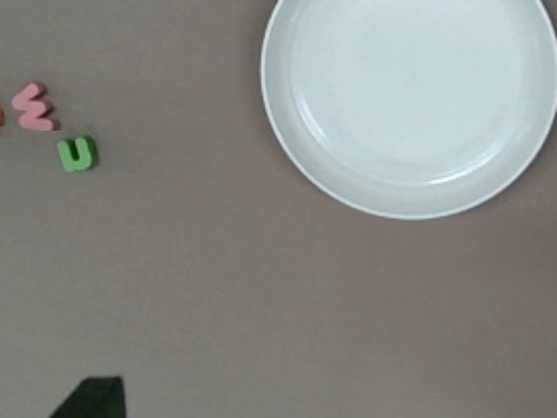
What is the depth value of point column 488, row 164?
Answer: 53.4 centimeters
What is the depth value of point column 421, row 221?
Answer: 57.3 centimeters
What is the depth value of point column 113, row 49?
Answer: 58.0 centimeters
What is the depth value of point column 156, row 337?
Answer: 66.2 centimeters
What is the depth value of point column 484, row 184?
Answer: 53.4 centimeters
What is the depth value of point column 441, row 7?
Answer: 50.6 centimeters
